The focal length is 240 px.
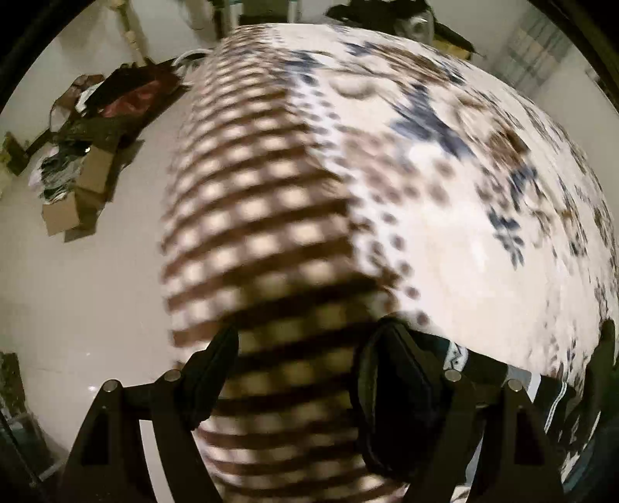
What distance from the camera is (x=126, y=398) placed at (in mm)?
54
